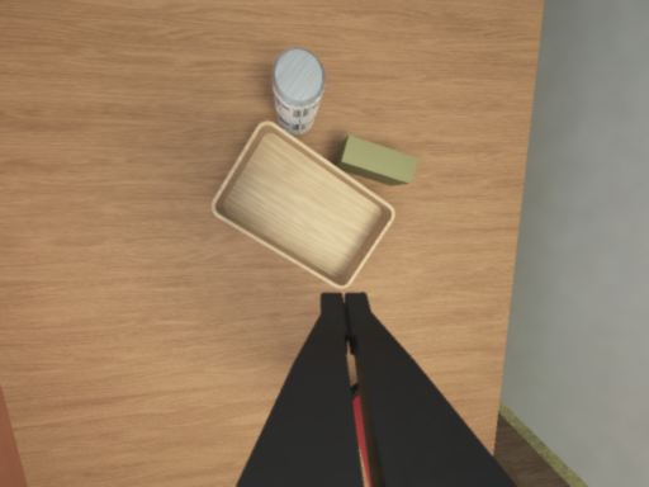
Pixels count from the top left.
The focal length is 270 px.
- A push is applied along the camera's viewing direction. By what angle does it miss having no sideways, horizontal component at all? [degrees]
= 12
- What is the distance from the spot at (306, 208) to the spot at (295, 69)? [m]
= 0.190
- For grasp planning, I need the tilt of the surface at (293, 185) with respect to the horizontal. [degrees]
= 0
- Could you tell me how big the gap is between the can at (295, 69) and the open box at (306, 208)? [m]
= 0.008
